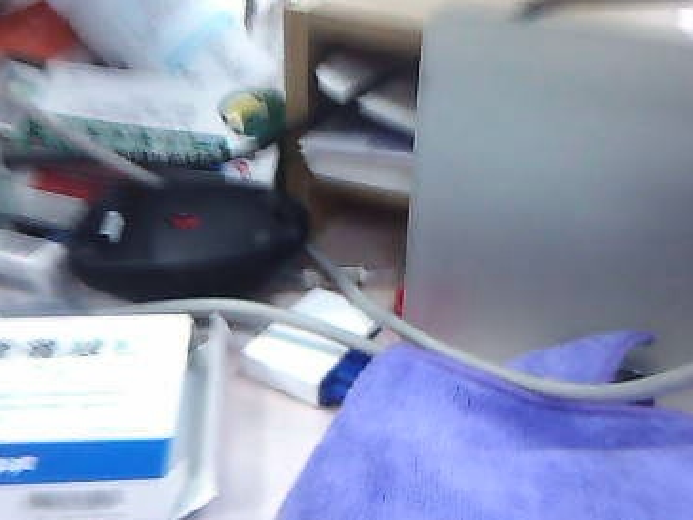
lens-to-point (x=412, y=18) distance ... 0.395 m
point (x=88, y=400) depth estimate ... 0.334 m
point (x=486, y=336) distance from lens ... 0.377 m
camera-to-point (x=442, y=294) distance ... 0.374 m
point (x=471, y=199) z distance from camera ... 0.348 m
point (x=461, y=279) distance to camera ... 0.367 m
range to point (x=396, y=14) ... 0.401 m
